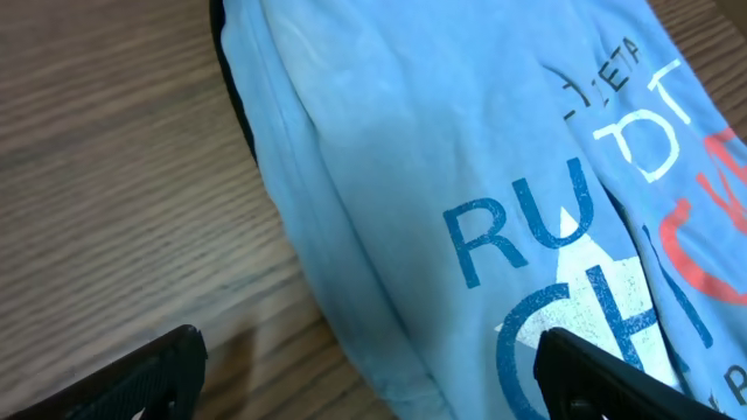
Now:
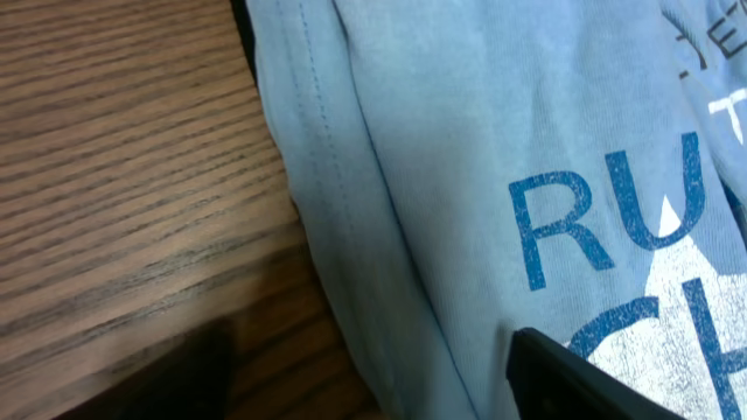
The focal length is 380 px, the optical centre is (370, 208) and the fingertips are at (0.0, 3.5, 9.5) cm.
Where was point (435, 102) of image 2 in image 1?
[381, 163]
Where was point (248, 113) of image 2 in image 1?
[254, 186]
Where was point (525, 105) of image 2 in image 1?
[449, 155]
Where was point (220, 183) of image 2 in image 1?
[240, 237]
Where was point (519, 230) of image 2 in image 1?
[455, 245]
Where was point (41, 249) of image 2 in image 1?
[129, 294]
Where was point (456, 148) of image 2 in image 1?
[400, 193]
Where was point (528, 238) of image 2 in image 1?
[462, 250]
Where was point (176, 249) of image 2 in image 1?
[216, 285]
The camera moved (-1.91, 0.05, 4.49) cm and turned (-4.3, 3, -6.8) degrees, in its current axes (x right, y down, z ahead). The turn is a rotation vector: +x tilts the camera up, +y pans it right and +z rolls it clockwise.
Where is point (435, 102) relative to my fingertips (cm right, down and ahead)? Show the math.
In image 1: (381, 163)
Lens distortion: small
With the camera's turn undone = (381, 163) rotated by (4.3, -3, 6.8) degrees = (368, 134)
Disparity in x = 368 - 435 = -67 px
Pixels from centre = 368 - 370 = -2 px
Depth = (focal length * move right - pixels from centre * move ahead) / disparity = (380 * (-1.91) - (-2) * 4.49) / (-67) = (-725.8 - (-8.98)) / (-67) = -716.82 / (-67) = 10.7 cm
Right of the camera = (x - centre x) * depth / focal length = (435 - 370) * 10.7 / 380 = 1.8 cm
Down from the camera = (y - centre y) * depth / focal length = (102 - 208) * 10.7 / 380 = -3.0 cm
Offset = (right, down, depth) - fingertips = (1.8, -3.0, 10.7) - (0.0, 3.5, 9.5) = (1.8, -6.5, 1.2) cm
Between the fingers? no
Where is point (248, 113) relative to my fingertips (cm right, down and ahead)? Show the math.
In image 1: (254, 186)
Lens distortion: small
With the camera's turn undone = (254, 186) rotated by (4.3, -3, 6.8) degrees = (236, 141)
Disparity in y = 141 - 113 = 28 px
Pixels from centre = 141 - 208 = -67 px
Depth = (focal length * move down - pixels from centre * move ahead) / disparity = (380 * 0.05 - (-67) * 4.49) / 28 = (19 - (-300.83)) / 28 = 319.83 / 28 = 11.4 cm
Right of the camera = (x - centre x) * depth / focal length = (248 - 370) * 11.4 / 380 = -3.7 cm
Down from the camera = (y - centre y) * depth / focal length = (113 - 208) * 11.4 / 380 = -2.9 cm
Offset = (right, down, depth) - fingertips = (-3.7, -2.9, 11.4) - (0.0, 3.5, 9.5) = (-3.7, -6.4, 1.9) cm
Between the fingers? no
